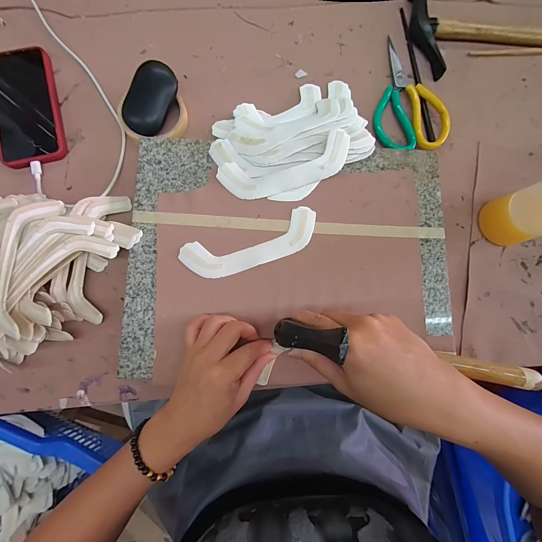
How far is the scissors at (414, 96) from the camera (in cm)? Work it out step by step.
Opposite edges: (388, 36), (388, 148)
True span across the line of sight ≈ 16.2 cm
Apparent span = 148 − 36 = 112 px
Focal length ≈ 270 px
Depth = focal length × true span ÷ apparent span = 270 × 16.2 ÷ 112 = 39.1 cm
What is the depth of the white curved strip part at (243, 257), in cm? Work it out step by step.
Opposite edges: (181, 262), (315, 219)
True span across the line of sight ≈ 17.2 cm
Apparent span = √((315 − 181)² + (262 − 219)²) = 141 px
Depth = focal length × true span ÷ apparent span = 270 × 17.2 ÷ 141 = 32.9 cm
